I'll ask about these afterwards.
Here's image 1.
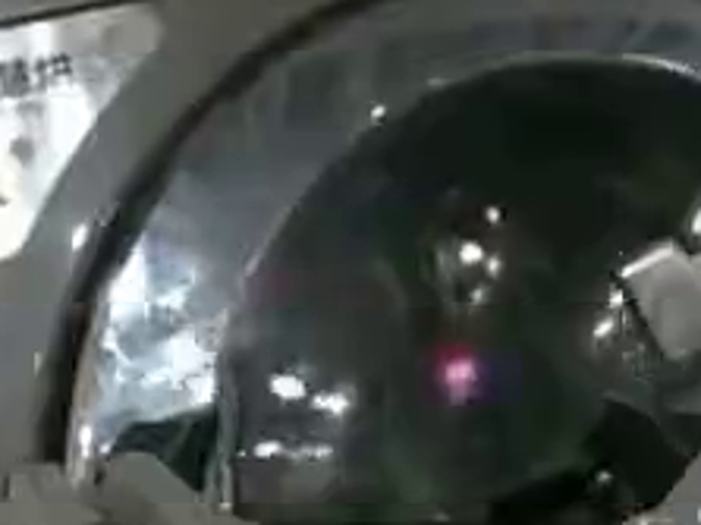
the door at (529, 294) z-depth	54.6 cm
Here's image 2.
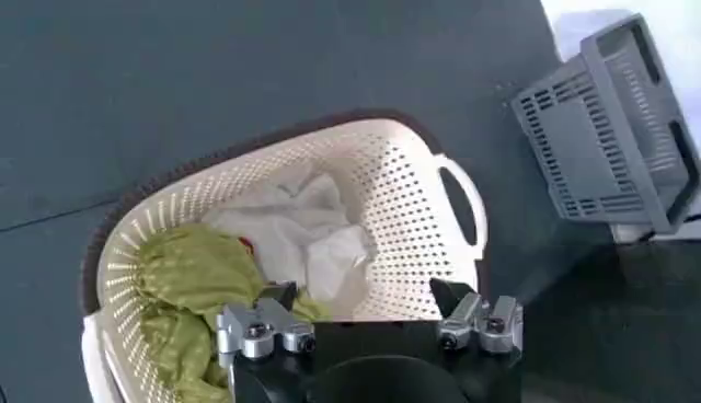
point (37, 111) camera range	38.5 cm
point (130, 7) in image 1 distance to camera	52.3 cm
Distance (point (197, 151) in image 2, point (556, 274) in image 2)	68.9 cm
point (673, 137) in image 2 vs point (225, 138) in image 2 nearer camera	Point (225, 138) in image 2
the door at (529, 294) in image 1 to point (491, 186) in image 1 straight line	6.1 cm
